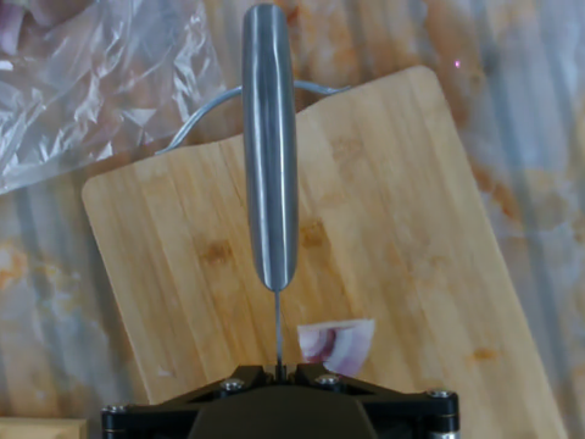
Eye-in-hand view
What's the distance to the spot at pixel <318, 162> from the camera position in millimeters? Roughly is fine.
Answer:
346 millimeters
distance camera the spot at pixel <117, 365>
(in millimeters) Roughly is fine.
Answer:
360 millimeters
How far does the camera sit from the spot at pixel <6, 300> in millimeters? Roughly is fine.
Answer:
362 millimeters
What depth would a depth sensor at the camera report for the spot at pixel <21, 251> in millimeters? Roughly is fine.
Answer:
363 millimeters
Give me the range from the camera to the spot at pixel <472, 210>. (in millimeters) Roughly is fine.
Answer:
344 millimeters
Could you estimate how far the spot at pixel <37, 32> is from the camera in millimeters? Roughly is fine.
Answer:
362 millimeters
Can you tell how far the spot at pixel <525, 49> is from the camera in millimeters? Roughly is fine.
Answer:
362 millimeters
I need the actual distance from the spot at pixel <37, 32> to the spot at pixel <117, 365>, not the on-screen one. (in millimeters) Roughly is fine.
Answer:
224 millimeters
